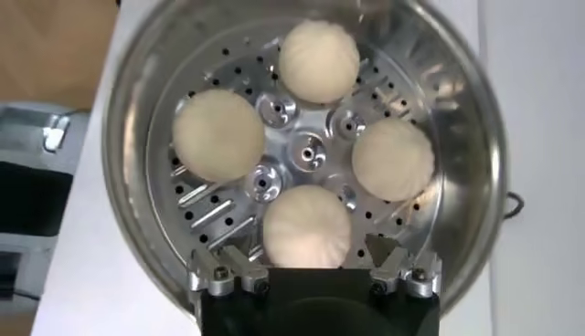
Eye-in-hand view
1. How far is the point at (x=323, y=49) from where the picture was taken? (in m) Leave out the unit.
0.255
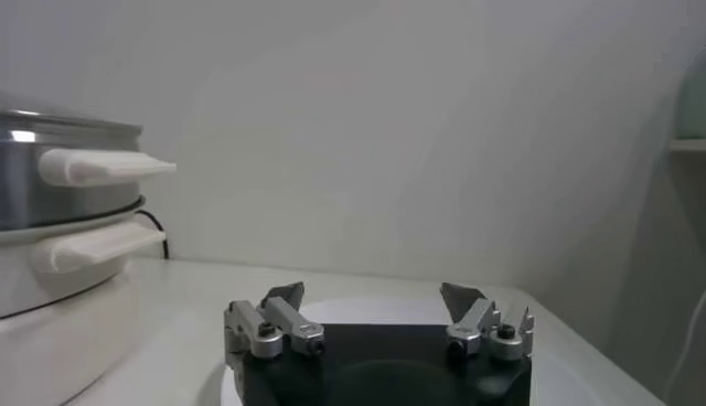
2. How far is the point at (x=42, y=158) from where the picture was taken? (in m) Leave out the unit.
0.231
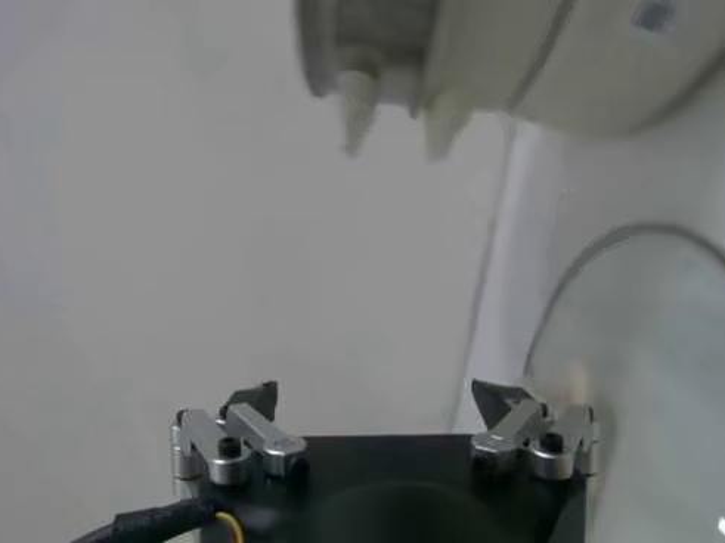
3. How far is the point at (x=470, y=64) from where the picture was taken? (in m) Leave out the unit.
0.265
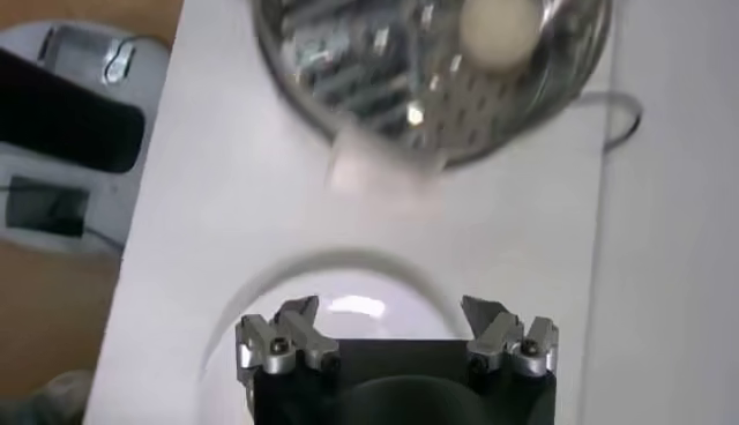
4. How far is the point at (x=599, y=189) from where the picture was taken? (in m) Leave out the unit.
0.524
